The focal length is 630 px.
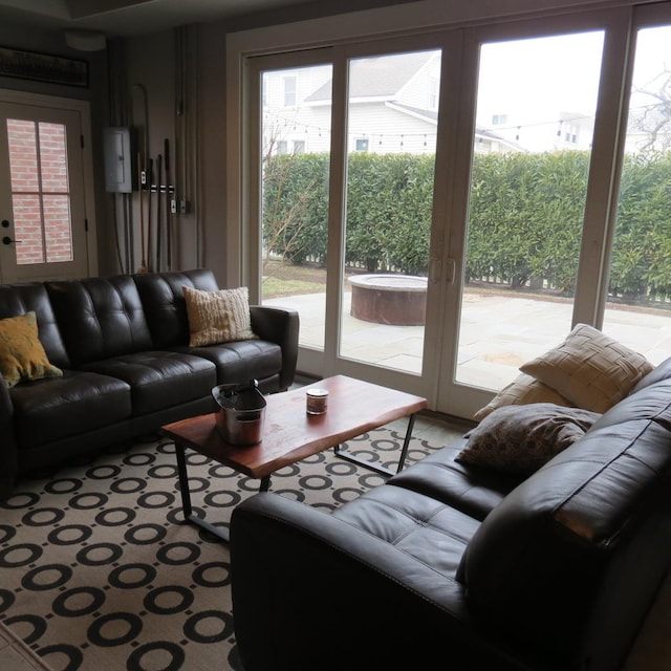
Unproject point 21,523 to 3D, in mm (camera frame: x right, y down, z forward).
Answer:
(-1264, 757, 2549)

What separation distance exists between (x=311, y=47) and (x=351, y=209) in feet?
3.64

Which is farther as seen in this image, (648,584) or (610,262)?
(610,262)

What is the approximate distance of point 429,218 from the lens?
389cm

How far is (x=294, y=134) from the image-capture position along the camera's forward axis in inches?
177

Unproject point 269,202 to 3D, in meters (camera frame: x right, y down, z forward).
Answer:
(-0.49, -0.99, 4.73)

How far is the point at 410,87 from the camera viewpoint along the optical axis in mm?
3861

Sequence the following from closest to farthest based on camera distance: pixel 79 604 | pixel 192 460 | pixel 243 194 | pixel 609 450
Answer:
pixel 609 450, pixel 79 604, pixel 192 460, pixel 243 194

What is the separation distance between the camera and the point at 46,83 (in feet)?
17.3

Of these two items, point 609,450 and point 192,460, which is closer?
point 609,450

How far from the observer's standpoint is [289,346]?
405cm

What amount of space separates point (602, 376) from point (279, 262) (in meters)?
2.85

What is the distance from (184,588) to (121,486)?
878mm

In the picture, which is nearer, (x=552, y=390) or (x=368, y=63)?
(x=552, y=390)

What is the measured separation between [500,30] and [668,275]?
62.2 inches

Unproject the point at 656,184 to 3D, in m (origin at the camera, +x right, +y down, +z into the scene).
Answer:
(1.59, -0.75, 3.13)

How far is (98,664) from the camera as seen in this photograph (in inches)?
71.4

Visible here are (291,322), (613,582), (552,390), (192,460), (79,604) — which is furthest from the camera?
(291,322)

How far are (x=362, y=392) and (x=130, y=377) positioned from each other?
3.79ft

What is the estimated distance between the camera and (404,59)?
3861mm

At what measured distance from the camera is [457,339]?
3865 millimetres

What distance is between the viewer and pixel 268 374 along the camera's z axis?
12.9 feet

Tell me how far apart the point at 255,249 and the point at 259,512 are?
3522 millimetres
